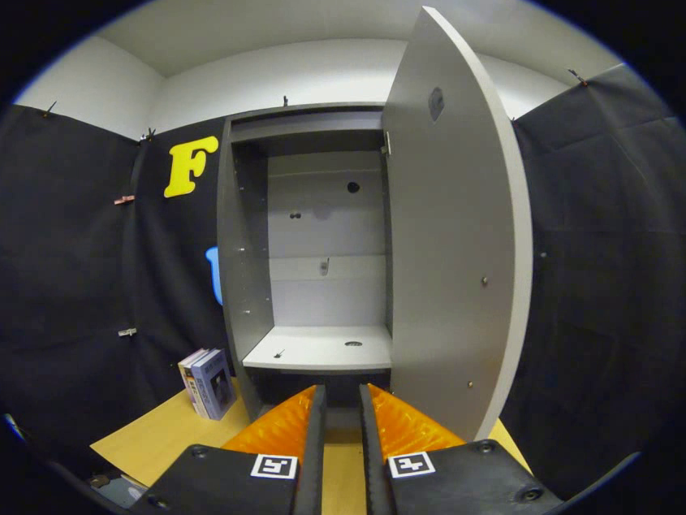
point (195, 273) camera depth ... 89.0 cm
farther of point (202, 322) and the shoe cabinet at (243, 240) ... point (202, 322)
depth of the small box at (209, 382) ... 59.0 cm
depth reading for point (364, 318) ... 77.3 cm
point-to-point distance point (364, 318)–the shoe cabinet at (243, 240) ... 43.4 cm
measured distance point (158, 154) to the small box at (209, 382) ... 109.8 cm
d(point (256, 407), point (202, 322)) ... 50.2 cm
